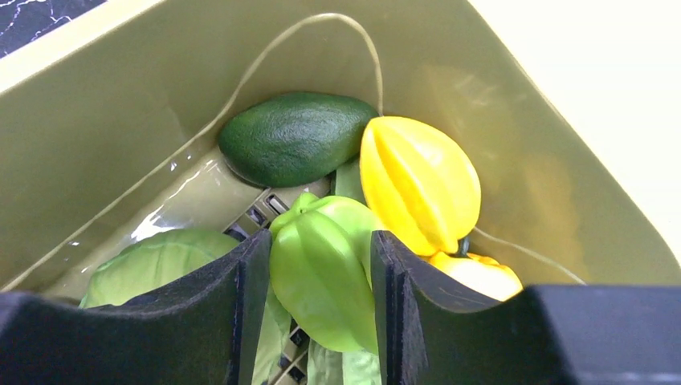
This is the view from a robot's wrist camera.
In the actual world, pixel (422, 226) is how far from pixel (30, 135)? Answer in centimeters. ~17.7cm
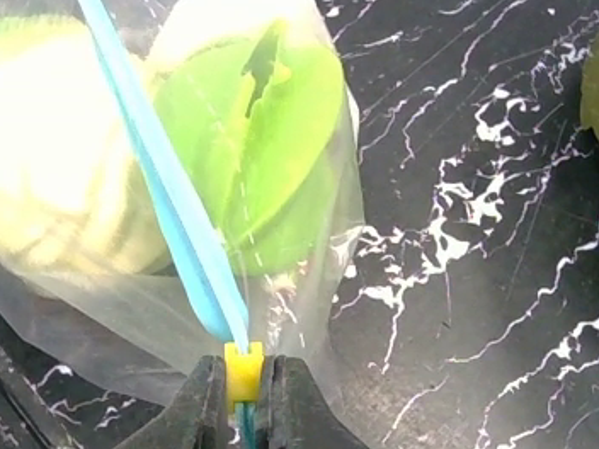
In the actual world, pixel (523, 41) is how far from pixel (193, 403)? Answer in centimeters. ~45.0cm
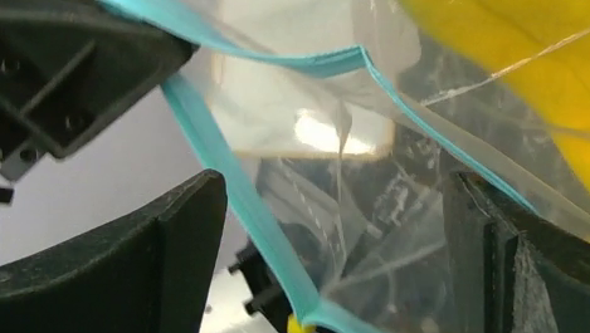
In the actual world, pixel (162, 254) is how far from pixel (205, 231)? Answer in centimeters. ~3.1cm
